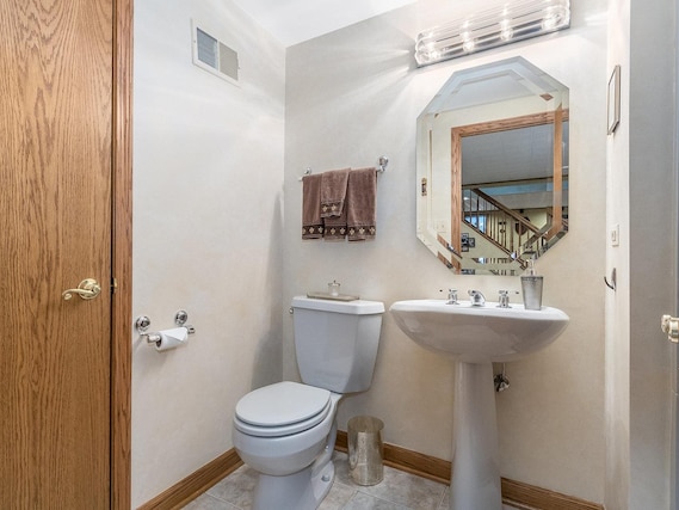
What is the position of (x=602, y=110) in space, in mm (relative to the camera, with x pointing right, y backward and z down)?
(1024, -1352, -563)

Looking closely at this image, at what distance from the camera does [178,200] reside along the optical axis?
1468 mm

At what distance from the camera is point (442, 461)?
161 cm

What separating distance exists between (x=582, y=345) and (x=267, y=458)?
4.17ft

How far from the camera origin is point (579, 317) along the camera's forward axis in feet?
4.52

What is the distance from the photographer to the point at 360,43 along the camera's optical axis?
1.86 meters

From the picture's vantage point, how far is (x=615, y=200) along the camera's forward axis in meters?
1.20

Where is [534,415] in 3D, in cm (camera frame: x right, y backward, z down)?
(81, -145, 67)

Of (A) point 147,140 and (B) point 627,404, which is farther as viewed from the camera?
(A) point 147,140

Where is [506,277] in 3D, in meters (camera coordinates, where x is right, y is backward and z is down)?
(0.72, -1.50, 0.10)

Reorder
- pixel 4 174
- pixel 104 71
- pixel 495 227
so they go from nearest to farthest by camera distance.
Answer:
pixel 4 174
pixel 104 71
pixel 495 227

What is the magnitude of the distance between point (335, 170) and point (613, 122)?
1.18 m

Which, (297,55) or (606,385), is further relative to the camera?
(297,55)

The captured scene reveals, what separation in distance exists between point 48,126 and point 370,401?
173cm

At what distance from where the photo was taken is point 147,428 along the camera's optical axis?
1.34 metres

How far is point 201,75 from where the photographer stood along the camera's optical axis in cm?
157

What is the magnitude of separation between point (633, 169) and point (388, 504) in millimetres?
1499

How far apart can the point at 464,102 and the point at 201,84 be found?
121 cm

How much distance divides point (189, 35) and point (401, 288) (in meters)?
1.49

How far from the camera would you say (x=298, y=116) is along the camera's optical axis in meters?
2.04

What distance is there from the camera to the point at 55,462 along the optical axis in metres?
1.08

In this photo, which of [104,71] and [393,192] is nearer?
[104,71]

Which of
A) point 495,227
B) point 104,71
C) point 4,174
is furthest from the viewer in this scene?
point 495,227
